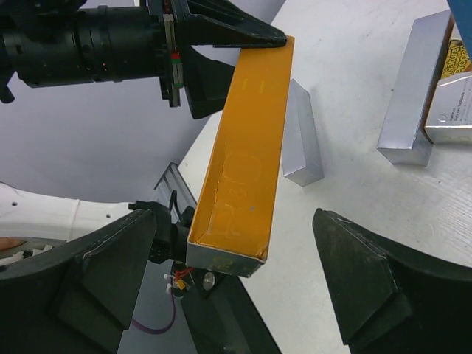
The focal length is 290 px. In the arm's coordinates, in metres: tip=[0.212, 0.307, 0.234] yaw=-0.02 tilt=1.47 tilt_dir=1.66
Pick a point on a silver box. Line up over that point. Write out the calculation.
Silver box: at (403, 143)
Going straight down, the gripper lands at: (230, 213)
Gap right in the picture ≈ 0.055 m
Gap up in the picture ≈ 0.121 m
Picture right, in the arm's axes = (cos(yaw), sin(yaw)) = (cos(-0.02), sin(-0.02)) = (1.000, -0.020)
Picture up, in the arm's axes = (-sin(yaw), cos(yaw)) = (0.020, 1.000)
Move = gap right × picture right + gap up × picture up = 0.055 × (1.000, -0.020) + 0.121 × (0.020, 1.000) = (0.057, 0.120) m
New position = tip + move = (0.212, 0.307) + (0.057, 0.120) = (0.269, 0.427) m
Distance to move = √(0.057² + 0.120²) = 0.133 m
Lined up before the move (within 0.02 m)? 0.133 ≥ 0.02, so no
